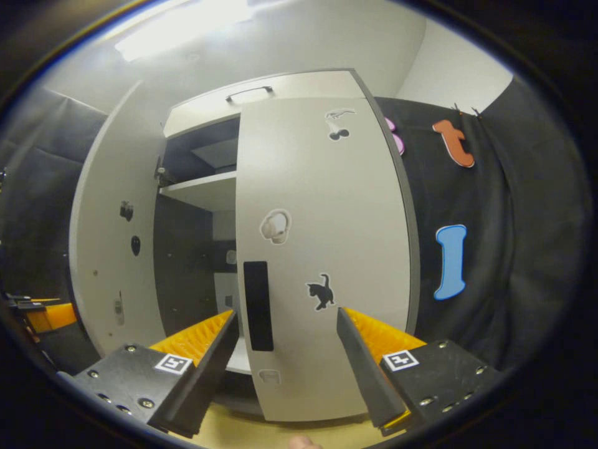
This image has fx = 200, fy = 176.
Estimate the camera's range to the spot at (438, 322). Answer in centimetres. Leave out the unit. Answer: 59.6
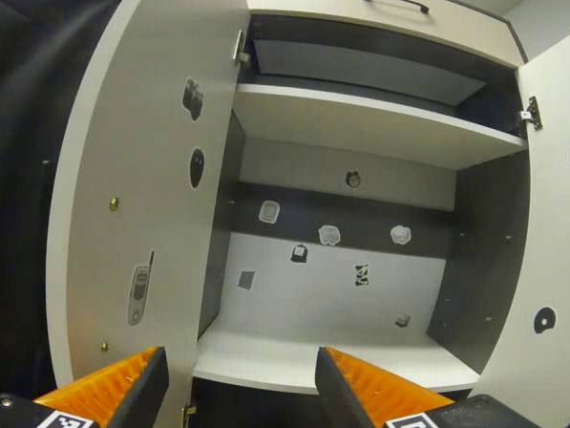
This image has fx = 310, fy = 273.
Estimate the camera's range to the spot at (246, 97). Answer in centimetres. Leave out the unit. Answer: 40.8
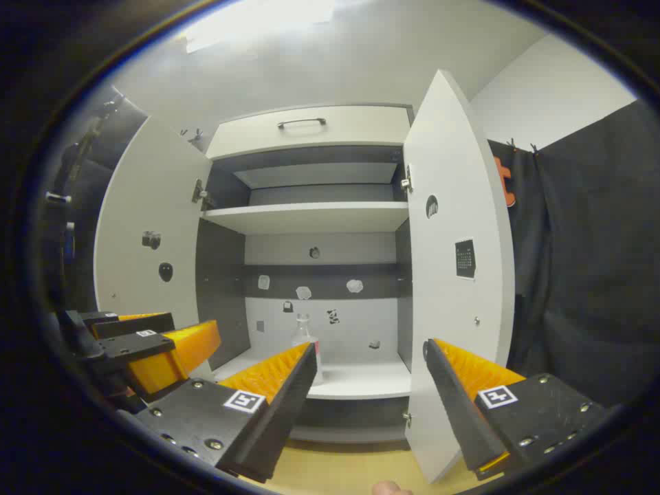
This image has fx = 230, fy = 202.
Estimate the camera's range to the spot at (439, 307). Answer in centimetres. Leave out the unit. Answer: 27.3
